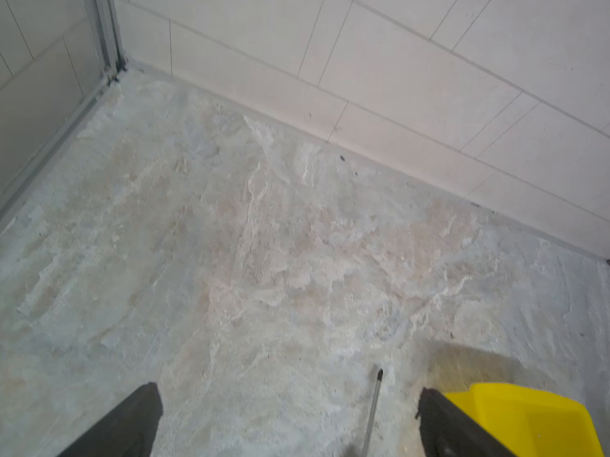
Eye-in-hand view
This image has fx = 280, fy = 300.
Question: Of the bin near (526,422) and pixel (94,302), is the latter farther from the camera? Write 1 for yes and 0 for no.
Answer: 0

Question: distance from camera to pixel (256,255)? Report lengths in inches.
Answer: 14 in.

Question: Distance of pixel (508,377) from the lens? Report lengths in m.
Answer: 0.42 m.

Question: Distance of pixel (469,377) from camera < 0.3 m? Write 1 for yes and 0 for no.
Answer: 0

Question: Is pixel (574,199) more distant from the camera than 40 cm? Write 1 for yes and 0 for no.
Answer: 1

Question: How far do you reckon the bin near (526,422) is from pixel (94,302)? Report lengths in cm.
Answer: 57 cm.

